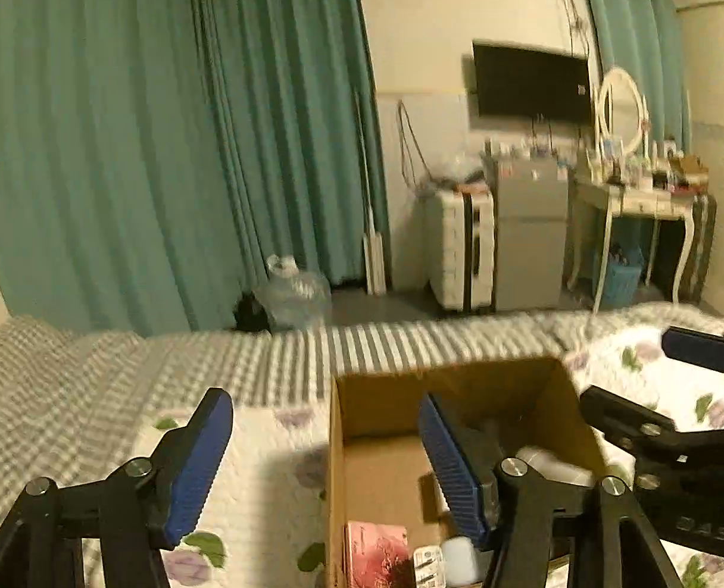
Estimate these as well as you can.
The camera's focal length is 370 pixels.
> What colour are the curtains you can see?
Teal green.
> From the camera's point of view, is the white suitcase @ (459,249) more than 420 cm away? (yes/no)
No.
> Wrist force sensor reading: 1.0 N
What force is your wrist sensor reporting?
My wrist sensor is reporting 1.0 N.
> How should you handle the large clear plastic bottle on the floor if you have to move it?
Grip it gently and keep it upright.
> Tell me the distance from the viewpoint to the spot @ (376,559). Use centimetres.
Roughly 21.7 cm.
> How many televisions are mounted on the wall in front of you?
There is one television on the wall.
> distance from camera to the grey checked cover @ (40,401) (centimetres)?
Roughly 36.7 cm.
